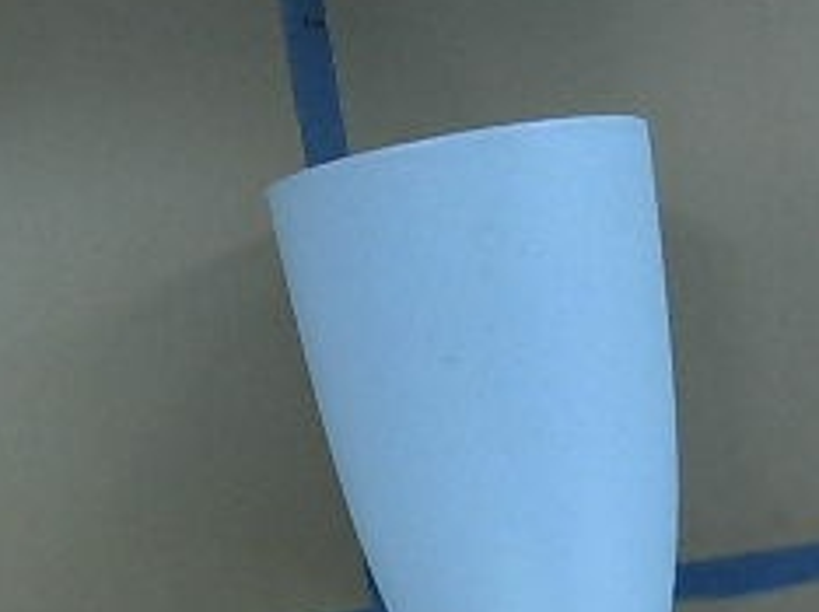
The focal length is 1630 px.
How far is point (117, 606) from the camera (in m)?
0.36
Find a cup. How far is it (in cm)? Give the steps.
Location: (474, 278)
Edges: (329, 444), (669, 376)
Apparent span = sqrt((669 - 329)**2 + (444 - 376)**2) = 347 px
True span ~ 6.8 cm
Depth = focal length * true span / apparent span = 1630 * 6.8 / 347 = 31.9 cm
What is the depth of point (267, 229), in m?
0.36
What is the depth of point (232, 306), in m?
0.36
